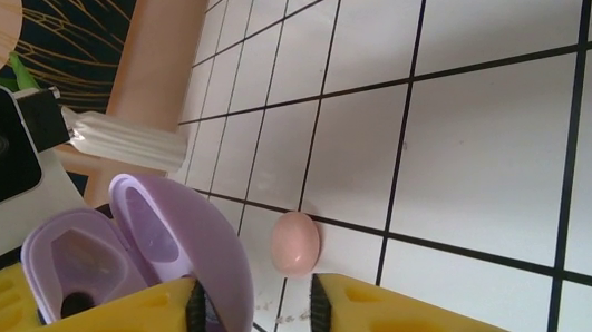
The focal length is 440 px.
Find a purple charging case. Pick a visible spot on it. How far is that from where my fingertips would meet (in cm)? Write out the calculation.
Where the fingertips would meet: pixel (258, 298), depth ≈ 9.3 cm
Purple charging case: pixel (171, 234), depth ≈ 8.9 cm
Ahead = object depth - fingertip depth = 8.9 - 9.3 = -0.4 cm
Right of the fingertips ≈ -1.8 cm
Down from the fingertips ≈ -1.4 cm
Straight-line distance = √(ahead² + right² + down²) = √((-0.4)² + (-1.8)² + (-1.4)²) = 2.3 cm
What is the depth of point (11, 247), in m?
0.17
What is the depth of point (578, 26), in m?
0.20
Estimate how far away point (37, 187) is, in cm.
16.7
